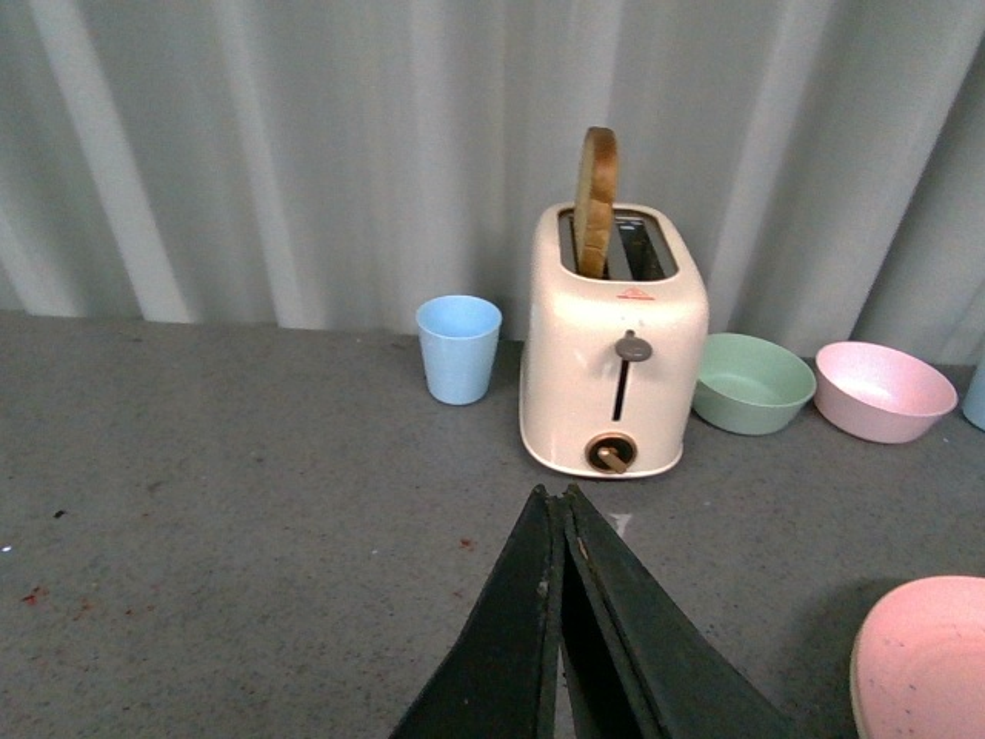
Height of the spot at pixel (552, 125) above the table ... 9.3 inches
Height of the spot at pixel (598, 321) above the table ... 6.2 inches
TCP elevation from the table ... 11.2 inches
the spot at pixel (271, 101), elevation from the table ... 9.9 inches
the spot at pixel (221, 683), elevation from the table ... 0.0 inches
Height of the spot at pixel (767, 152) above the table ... 9.0 inches
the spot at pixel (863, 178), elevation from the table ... 8.3 inches
